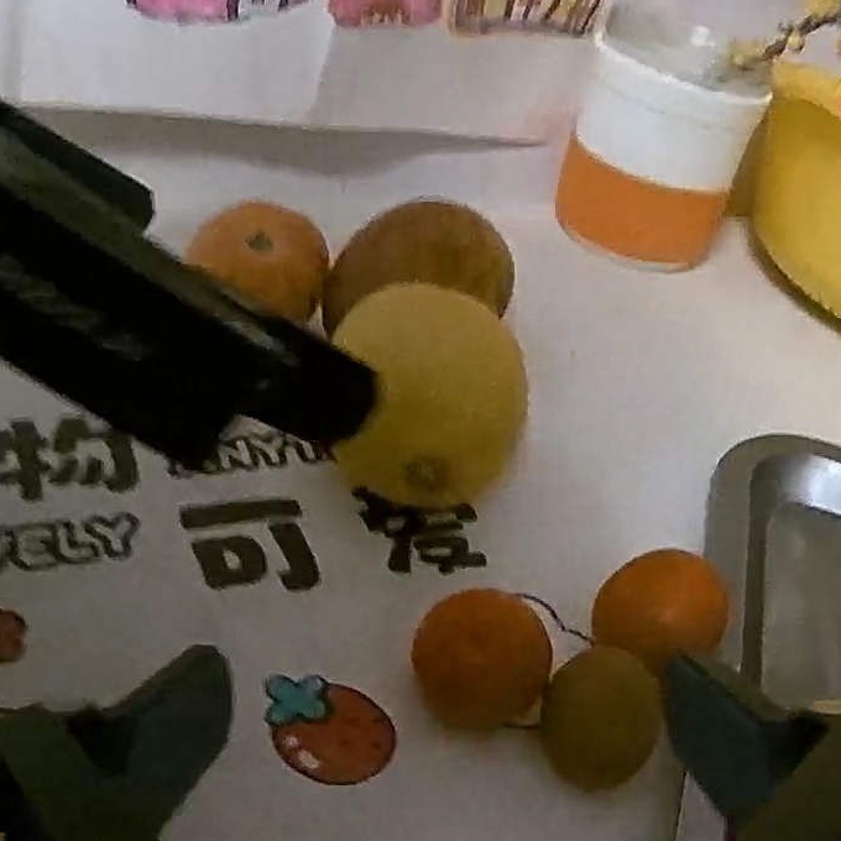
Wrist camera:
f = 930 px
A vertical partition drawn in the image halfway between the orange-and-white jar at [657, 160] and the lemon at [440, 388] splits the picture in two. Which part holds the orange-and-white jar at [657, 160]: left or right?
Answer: right
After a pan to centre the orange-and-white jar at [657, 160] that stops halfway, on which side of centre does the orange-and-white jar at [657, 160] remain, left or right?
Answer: right
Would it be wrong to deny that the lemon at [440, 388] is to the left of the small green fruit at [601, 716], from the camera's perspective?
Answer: yes
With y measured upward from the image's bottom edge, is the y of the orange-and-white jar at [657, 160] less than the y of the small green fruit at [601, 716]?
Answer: no
